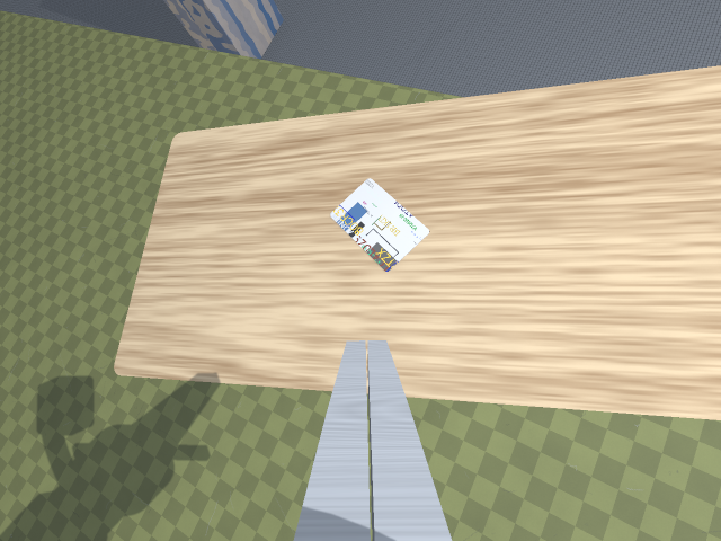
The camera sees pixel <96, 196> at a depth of 0.515 m.
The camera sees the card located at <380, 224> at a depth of 0.395 m.
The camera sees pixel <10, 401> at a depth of 0.449 m.
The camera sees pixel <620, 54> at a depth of 1.361 m.
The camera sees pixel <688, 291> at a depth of 0.309 m.
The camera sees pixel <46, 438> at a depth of 0.421 m.
